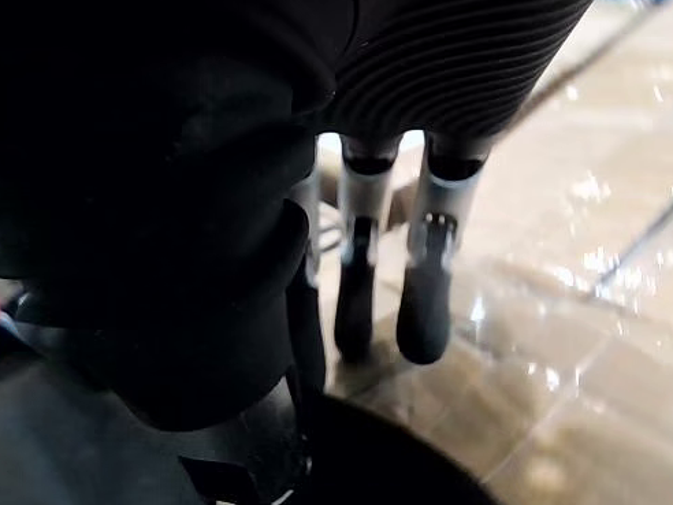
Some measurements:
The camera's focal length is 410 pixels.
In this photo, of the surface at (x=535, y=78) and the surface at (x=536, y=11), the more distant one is the surface at (x=535, y=78).
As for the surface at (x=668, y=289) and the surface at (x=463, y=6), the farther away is the surface at (x=668, y=289).
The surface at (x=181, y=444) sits 0.07 meters from the camera.
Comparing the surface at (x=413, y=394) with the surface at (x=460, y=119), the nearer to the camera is the surface at (x=460, y=119).
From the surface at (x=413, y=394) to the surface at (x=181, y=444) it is 0.10 meters.
